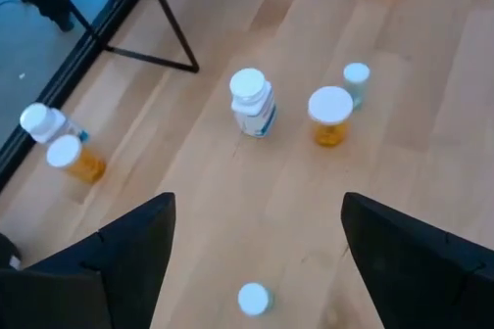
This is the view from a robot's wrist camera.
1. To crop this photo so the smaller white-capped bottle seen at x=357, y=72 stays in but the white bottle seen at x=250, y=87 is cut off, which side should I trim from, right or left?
left
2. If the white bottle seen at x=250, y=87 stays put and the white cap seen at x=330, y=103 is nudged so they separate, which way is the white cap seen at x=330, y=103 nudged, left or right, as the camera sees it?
right
